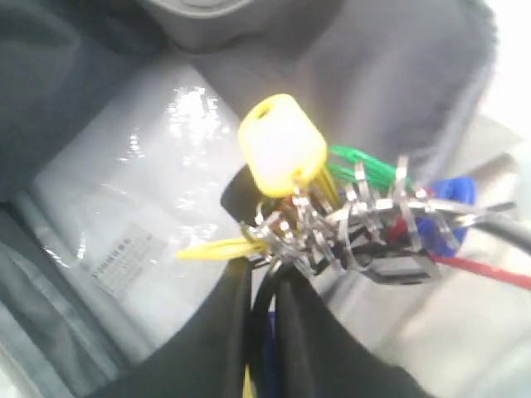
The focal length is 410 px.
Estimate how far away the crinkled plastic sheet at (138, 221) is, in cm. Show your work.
Real size ~ 15.9 cm
Opposite edges: (75, 285), (236, 124)
Apparent size = sqrt((236 - 75)**2 + (285 - 124)**2) = 228 px
Depth = focal length * real size / apparent size = 410 * 15.9 / 228 = 28.6 cm
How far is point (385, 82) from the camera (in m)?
0.26
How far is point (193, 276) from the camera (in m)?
0.28
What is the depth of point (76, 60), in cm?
26.7
